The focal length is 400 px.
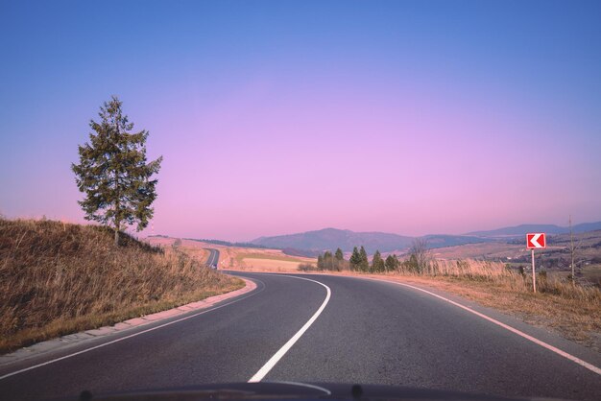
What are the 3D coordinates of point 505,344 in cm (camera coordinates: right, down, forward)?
(363, 256, 700)

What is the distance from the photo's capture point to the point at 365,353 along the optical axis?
20.9 feet

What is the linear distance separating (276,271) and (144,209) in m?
29.1

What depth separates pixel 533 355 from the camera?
625 centimetres

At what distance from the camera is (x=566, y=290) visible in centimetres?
1481

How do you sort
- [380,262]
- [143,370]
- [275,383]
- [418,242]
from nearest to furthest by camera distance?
1. [275,383]
2. [143,370]
3. [418,242]
4. [380,262]

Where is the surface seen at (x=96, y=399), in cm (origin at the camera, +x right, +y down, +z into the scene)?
(-174, 170, 337)

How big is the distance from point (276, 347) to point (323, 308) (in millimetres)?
5217

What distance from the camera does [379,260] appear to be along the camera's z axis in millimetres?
61875

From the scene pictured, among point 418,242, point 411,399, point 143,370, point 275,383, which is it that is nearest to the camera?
point 411,399

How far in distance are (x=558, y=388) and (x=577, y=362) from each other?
1.63 meters

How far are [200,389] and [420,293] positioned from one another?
14021 millimetres

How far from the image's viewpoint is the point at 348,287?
763 inches

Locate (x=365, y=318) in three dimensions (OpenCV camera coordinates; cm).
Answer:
(162, 293, 988)

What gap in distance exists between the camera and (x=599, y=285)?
17766mm

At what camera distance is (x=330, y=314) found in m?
10.7

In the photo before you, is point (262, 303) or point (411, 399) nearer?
point (411, 399)

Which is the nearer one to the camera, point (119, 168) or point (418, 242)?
point (119, 168)

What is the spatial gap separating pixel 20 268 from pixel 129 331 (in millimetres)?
4447

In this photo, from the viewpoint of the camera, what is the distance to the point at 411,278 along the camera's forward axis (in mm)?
25656

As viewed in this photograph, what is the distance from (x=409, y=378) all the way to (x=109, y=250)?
15397 mm

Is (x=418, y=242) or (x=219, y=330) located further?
(x=418, y=242)

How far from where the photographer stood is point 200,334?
27.1 feet
